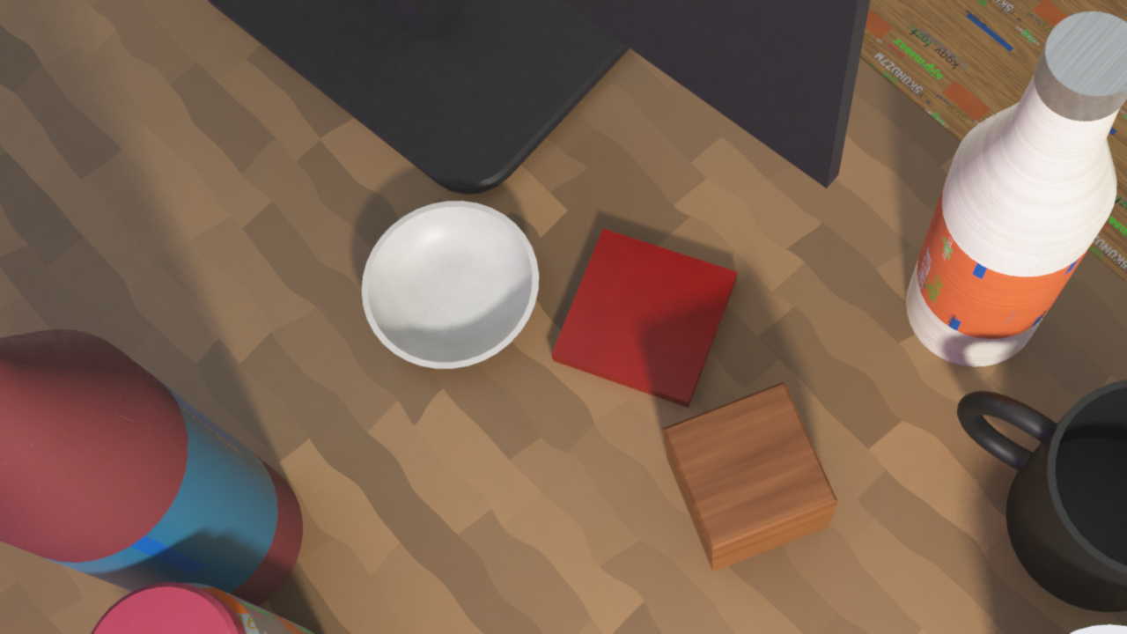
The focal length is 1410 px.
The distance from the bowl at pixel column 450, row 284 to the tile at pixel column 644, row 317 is 10 cm.
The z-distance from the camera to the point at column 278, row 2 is 74 cm.
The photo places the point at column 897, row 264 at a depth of 67 cm.
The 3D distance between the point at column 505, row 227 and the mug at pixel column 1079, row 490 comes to 29 cm.
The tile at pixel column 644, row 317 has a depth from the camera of 66 cm.
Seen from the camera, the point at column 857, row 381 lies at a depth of 65 cm.
